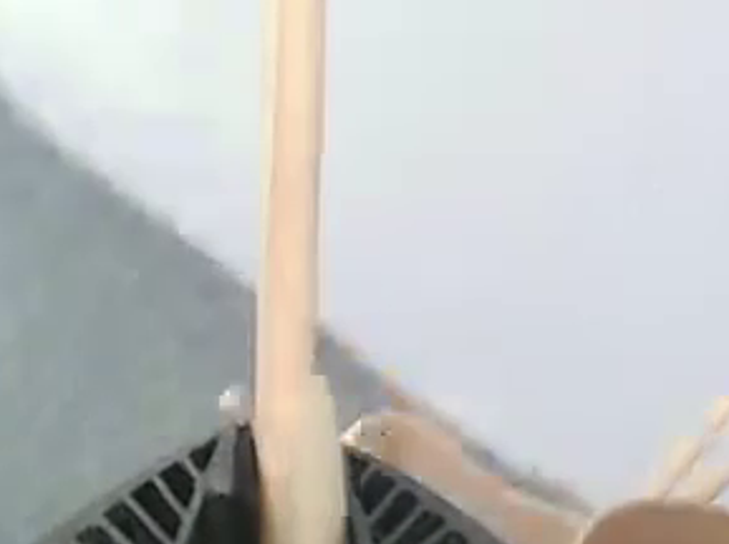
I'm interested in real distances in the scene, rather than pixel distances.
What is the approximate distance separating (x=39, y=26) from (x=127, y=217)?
0.210 metres

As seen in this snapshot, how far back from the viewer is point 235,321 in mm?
561

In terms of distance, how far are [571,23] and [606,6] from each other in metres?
0.020

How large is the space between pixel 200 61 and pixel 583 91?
0.805 ft

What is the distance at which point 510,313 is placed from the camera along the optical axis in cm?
58.4

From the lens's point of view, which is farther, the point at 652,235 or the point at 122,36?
the point at 122,36

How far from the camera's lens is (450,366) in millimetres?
616

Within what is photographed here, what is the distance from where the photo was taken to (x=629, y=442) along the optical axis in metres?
0.562

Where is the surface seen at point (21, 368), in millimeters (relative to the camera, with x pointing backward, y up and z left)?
(-492, -42, 148)

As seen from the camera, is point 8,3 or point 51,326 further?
point 8,3

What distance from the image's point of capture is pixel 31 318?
520 millimetres

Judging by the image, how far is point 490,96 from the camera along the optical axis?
0.556 metres

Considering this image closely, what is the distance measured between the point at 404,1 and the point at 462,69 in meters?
0.047

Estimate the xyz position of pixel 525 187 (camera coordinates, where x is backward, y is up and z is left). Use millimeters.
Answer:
(-558, 42, -80)

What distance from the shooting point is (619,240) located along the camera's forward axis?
21.11 inches

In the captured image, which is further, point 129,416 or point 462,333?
point 462,333

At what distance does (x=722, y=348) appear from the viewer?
52.0 centimetres
